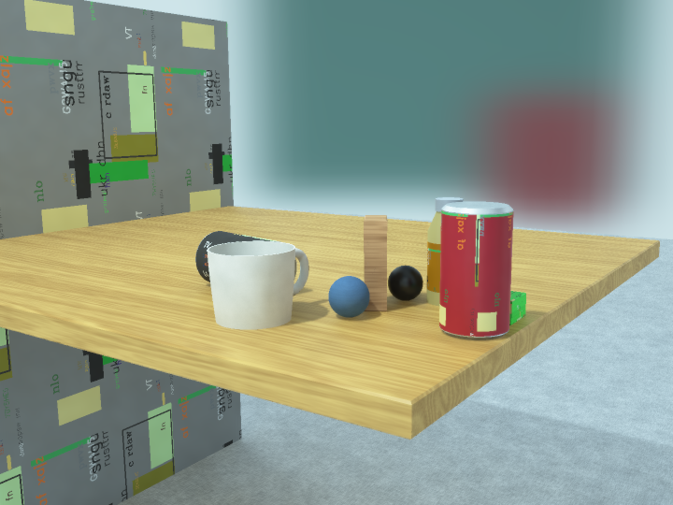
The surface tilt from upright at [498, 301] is 0°.
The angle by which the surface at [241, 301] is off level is 85°.
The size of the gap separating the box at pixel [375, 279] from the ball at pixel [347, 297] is 5 millimetres.
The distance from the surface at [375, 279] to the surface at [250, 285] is 141 millimetres.
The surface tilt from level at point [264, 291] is 85°.
